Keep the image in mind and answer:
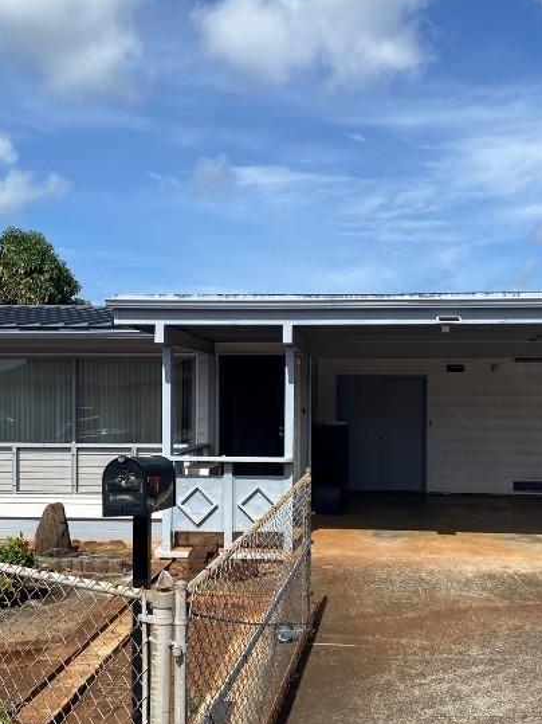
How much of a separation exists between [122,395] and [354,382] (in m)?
4.79

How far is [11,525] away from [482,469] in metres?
7.66

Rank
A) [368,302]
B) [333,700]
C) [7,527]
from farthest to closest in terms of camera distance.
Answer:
[7,527] > [368,302] > [333,700]

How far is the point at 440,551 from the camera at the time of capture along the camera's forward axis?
8468mm

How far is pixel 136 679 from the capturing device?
106 inches

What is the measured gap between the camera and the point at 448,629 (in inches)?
223

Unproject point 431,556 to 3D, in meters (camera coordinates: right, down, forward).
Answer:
(1.74, 2.11, 8.19)

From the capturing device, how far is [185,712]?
241 centimetres

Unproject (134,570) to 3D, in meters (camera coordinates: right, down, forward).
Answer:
(-0.52, 0.80, 2.88)

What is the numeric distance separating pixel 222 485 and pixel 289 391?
1.24 m

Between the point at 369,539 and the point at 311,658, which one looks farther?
the point at 369,539

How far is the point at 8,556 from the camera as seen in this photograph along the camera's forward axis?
7494 mm

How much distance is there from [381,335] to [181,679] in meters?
7.44

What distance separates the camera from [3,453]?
33.0ft

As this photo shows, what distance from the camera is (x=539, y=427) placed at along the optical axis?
42.3 ft

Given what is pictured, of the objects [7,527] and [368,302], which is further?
[7,527]

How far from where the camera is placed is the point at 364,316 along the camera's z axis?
799 cm

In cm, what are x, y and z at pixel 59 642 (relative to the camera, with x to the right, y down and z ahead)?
(-159, 210, 561)

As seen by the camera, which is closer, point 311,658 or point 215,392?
point 311,658

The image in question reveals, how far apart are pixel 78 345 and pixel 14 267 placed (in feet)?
29.1

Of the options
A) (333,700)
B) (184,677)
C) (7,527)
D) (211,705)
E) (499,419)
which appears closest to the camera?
(184,677)

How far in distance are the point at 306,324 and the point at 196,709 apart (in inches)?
197

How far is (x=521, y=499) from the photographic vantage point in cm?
1257
